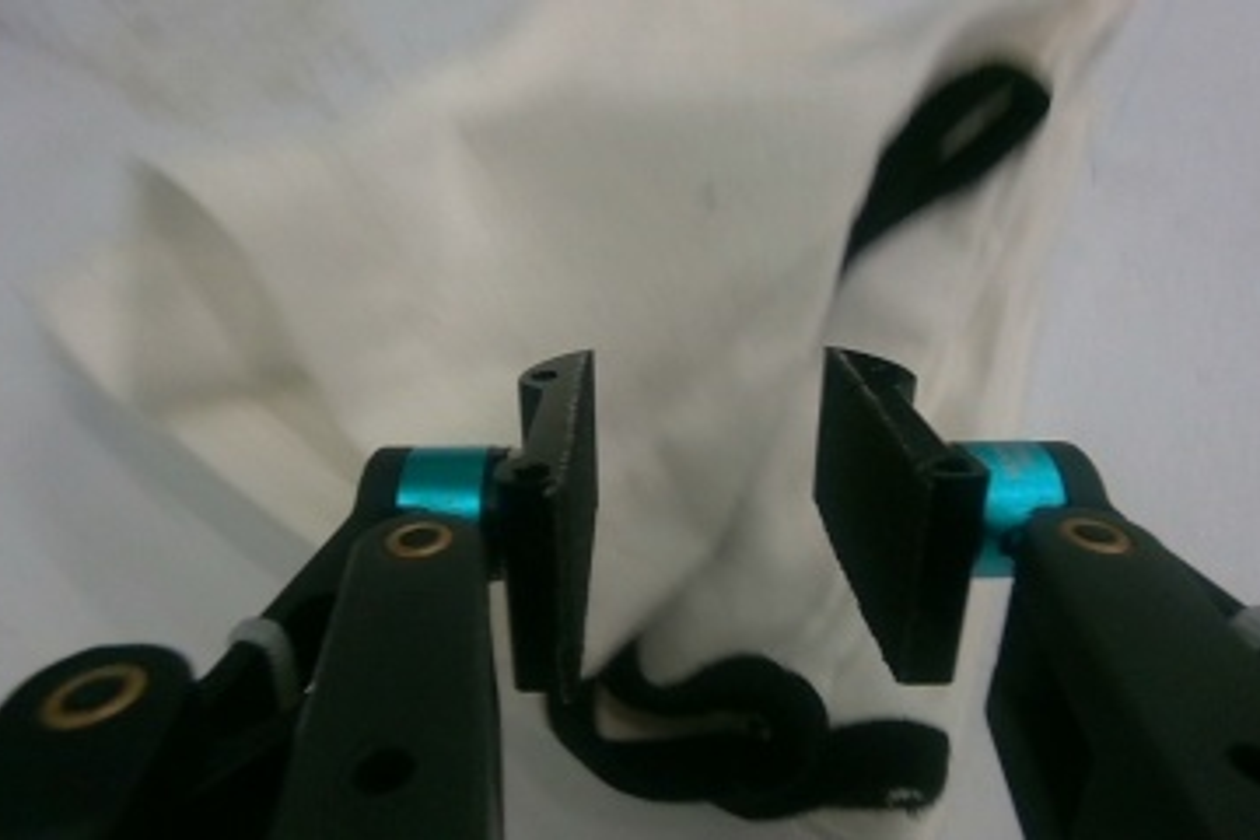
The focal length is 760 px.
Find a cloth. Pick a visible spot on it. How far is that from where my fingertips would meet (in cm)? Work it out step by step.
Where the fingertips would meet: pixel (692, 463), depth ≈ 11.2 cm
Cloth: pixel (589, 194), depth ≈ 18.2 cm
Ahead = object depth − fingertip depth = 18.2 − 11.2 = 7.0 cm
Right of the fingertips ≈ -1.9 cm
Down from the fingertips ≈ -6.0 cm
Distance = √(ahead² + right² + down²) = √(7.0² + (-1.9)² + (-6.0)²) = 9.4 cm
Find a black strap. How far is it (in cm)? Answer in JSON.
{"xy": [771, 764], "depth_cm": 11.2}
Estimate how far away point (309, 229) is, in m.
0.175
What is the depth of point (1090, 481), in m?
0.076
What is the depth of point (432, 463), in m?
0.084
